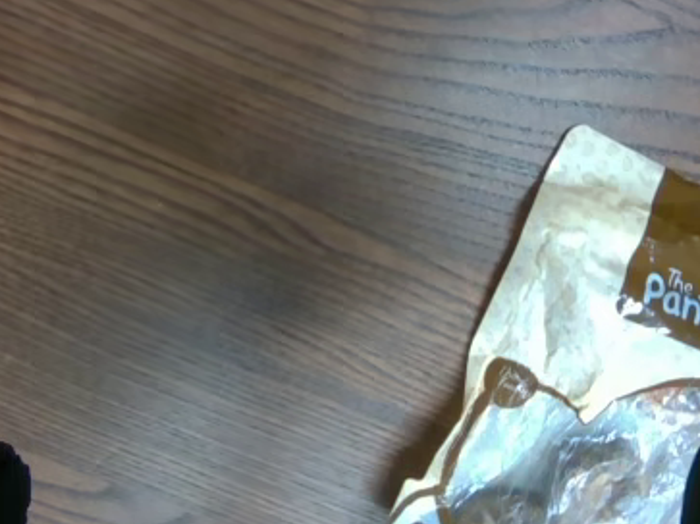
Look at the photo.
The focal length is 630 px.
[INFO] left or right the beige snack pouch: Right.
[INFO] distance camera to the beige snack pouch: 24.3 cm.
